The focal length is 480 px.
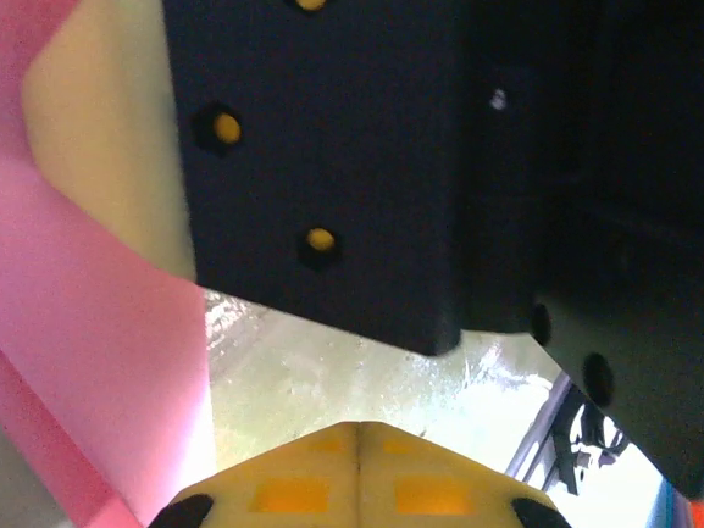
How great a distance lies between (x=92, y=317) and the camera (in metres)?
0.088

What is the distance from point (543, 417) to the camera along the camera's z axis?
265 millimetres

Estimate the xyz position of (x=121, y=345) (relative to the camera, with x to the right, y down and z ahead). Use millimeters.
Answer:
(-44, 16, 92)

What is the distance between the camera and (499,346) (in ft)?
0.698

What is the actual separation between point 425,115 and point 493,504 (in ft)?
0.163

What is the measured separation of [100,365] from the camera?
90 millimetres

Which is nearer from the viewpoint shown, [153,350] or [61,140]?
[61,140]

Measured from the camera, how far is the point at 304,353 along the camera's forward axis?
0.127m

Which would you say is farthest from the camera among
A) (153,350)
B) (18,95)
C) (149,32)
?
(153,350)

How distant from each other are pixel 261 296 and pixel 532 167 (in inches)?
1.44

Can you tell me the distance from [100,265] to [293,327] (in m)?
0.050

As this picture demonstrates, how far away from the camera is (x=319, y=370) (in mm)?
132

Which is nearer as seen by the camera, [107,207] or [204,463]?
[107,207]

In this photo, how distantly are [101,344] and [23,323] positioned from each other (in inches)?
0.53

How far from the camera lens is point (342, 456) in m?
0.075

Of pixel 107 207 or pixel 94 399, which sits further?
pixel 94 399

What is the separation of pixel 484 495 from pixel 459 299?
2.7 centimetres

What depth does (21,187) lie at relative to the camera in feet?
0.254

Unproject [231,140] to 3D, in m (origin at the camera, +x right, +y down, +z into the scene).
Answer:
(-0.013, -0.014, 0.054)

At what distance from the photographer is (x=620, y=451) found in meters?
0.378

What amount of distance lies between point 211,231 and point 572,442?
0.948ft

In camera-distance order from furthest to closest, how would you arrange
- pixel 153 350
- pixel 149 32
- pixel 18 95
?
pixel 153 350 → pixel 18 95 → pixel 149 32

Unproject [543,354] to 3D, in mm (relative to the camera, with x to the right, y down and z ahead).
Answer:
(103, 48, 255)
